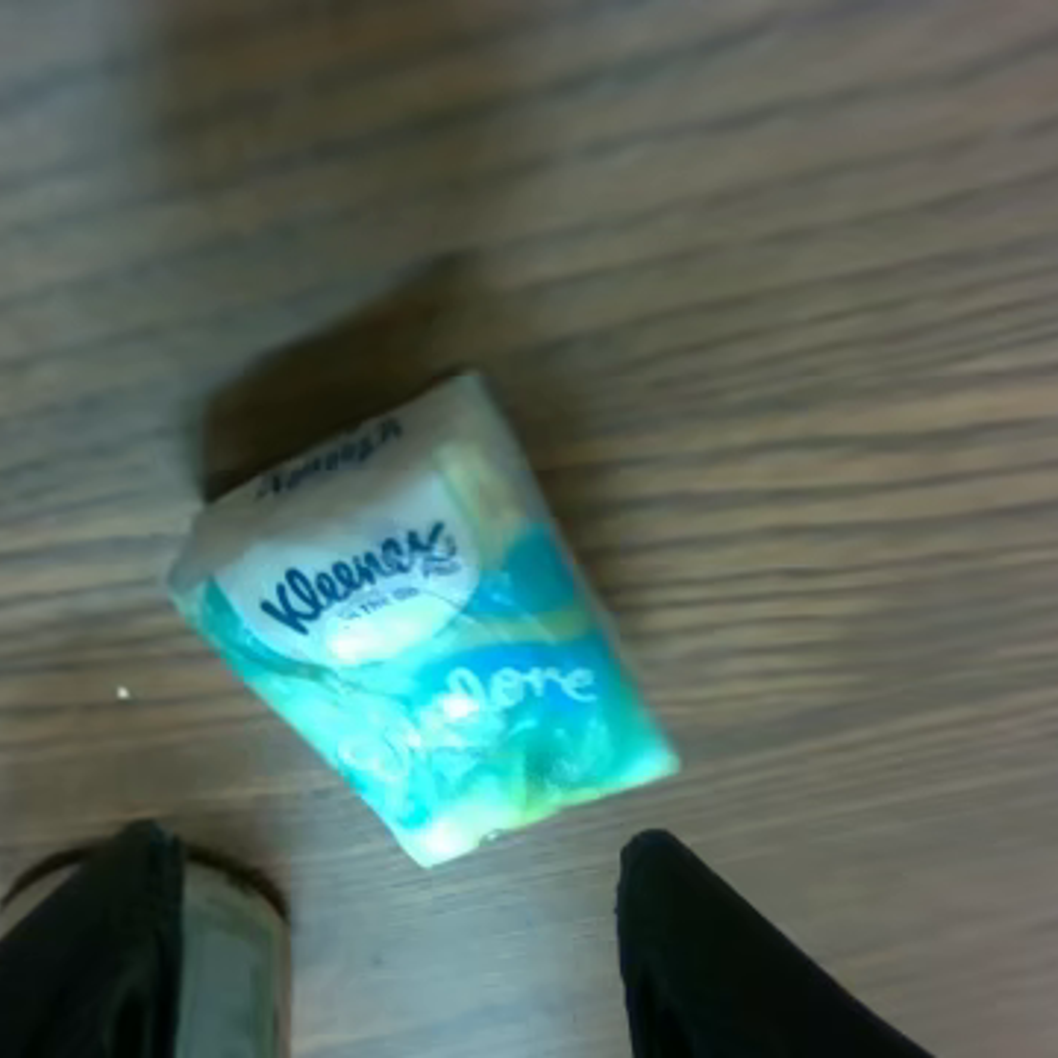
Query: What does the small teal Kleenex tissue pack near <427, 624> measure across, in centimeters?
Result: 5.0 centimeters
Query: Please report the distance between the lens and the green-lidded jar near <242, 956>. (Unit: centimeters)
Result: 19.3 centimeters
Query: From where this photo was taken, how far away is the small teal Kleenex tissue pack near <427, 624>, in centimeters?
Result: 13.6 centimeters
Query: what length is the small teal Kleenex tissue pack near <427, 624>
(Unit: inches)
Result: 2.8 inches
